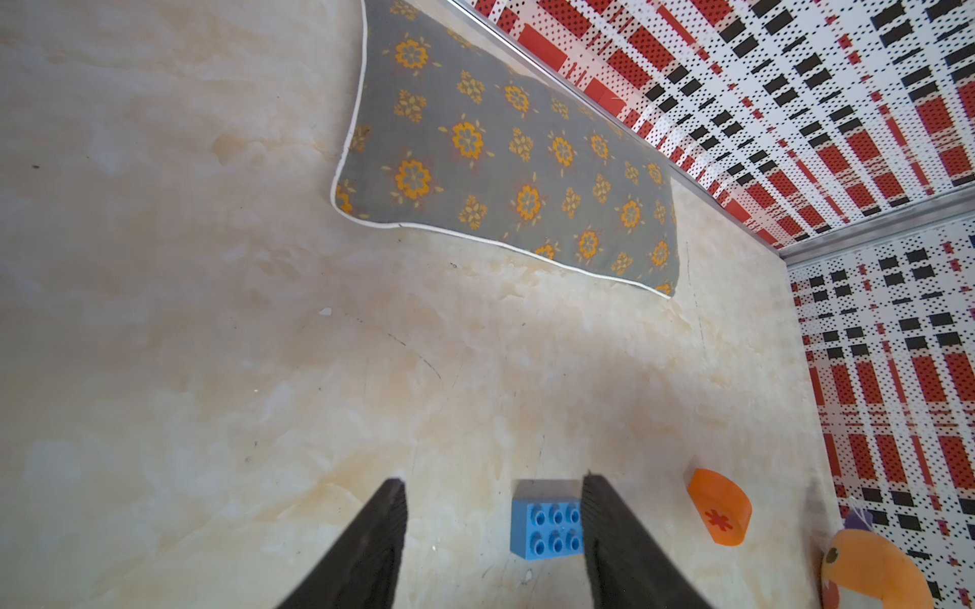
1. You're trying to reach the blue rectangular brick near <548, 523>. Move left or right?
right
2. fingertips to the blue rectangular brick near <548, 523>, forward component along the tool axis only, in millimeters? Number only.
88
